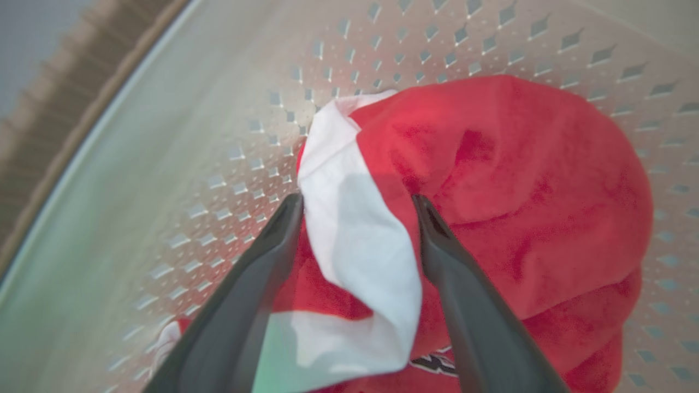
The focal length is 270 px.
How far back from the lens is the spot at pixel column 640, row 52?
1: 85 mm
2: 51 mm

1: 85 mm

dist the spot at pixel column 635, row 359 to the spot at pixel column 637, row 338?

11 mm

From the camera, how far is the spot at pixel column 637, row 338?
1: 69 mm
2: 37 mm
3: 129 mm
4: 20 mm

3: 129 mm

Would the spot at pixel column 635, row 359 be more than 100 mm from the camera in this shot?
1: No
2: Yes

2: Yes

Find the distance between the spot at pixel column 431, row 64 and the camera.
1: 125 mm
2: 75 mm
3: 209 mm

1: 125 mm

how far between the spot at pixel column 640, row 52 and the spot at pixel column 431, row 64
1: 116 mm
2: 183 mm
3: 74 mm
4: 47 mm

3: 74 mm

